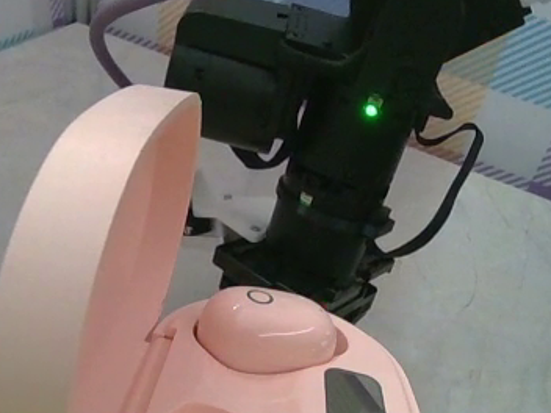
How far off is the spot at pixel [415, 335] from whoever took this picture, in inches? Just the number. 19
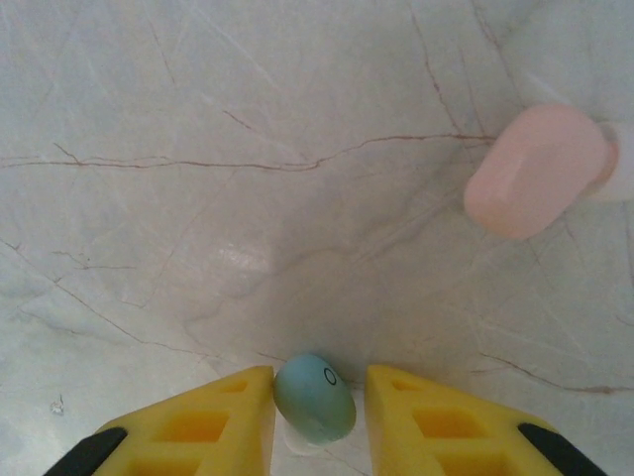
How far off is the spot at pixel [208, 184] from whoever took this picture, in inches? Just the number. 3
